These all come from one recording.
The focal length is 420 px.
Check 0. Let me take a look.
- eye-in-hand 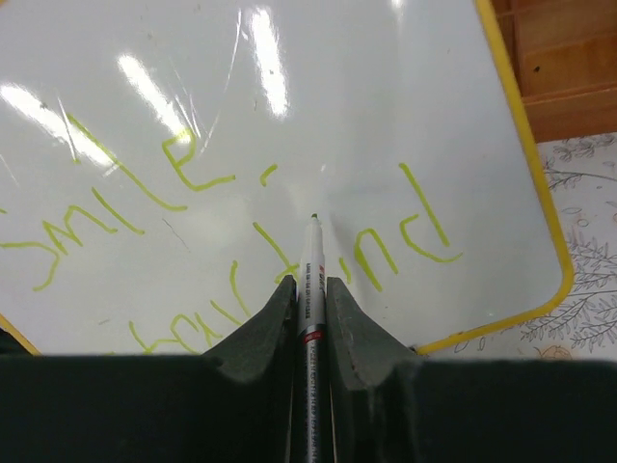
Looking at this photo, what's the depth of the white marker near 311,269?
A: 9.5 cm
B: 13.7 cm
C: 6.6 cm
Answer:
B
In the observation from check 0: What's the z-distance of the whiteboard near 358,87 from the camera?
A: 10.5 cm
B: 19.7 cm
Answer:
B
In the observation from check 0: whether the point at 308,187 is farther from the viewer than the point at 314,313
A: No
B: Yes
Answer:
B
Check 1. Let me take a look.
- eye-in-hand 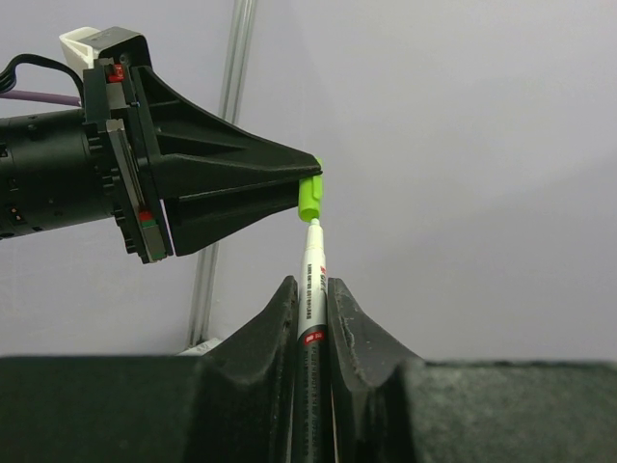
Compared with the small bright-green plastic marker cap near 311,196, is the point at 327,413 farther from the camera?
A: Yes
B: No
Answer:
B
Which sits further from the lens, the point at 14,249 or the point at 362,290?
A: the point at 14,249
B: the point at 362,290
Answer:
B
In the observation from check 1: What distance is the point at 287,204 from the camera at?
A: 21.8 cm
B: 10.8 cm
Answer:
A
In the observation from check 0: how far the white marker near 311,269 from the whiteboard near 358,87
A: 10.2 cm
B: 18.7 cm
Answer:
A
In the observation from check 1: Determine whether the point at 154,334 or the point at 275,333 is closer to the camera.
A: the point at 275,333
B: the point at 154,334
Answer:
A
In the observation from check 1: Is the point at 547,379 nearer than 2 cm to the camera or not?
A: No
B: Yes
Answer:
A
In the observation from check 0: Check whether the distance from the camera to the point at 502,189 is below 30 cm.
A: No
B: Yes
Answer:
B
